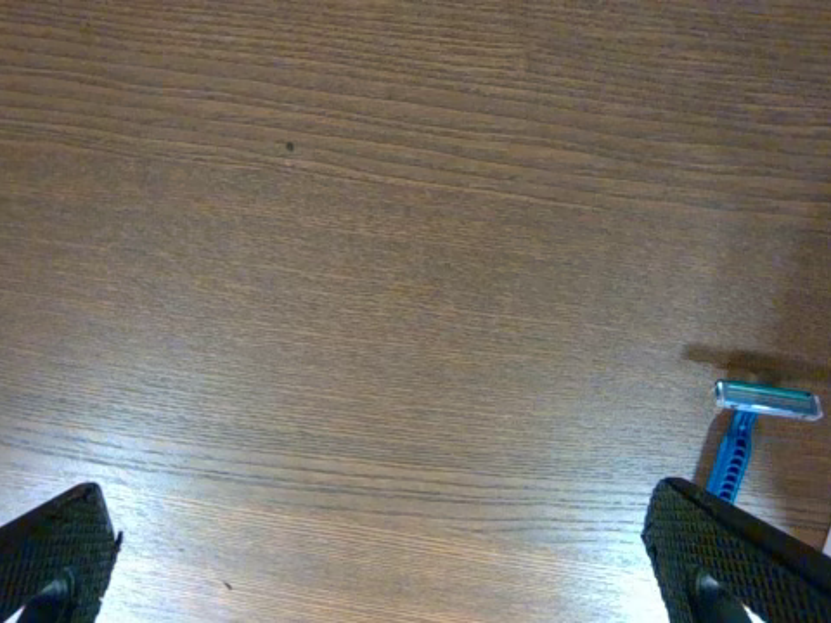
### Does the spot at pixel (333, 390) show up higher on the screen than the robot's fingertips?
Yes.

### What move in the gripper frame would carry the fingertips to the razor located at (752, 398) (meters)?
Shift 0.159 m to the right, 0.067 m down and 0.129 m forward.

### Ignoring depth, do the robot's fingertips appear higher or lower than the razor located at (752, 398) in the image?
In the image, the robot's fingertips appear lower than the razor located at (752, 398).

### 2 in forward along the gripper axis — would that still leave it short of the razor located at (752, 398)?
Yes

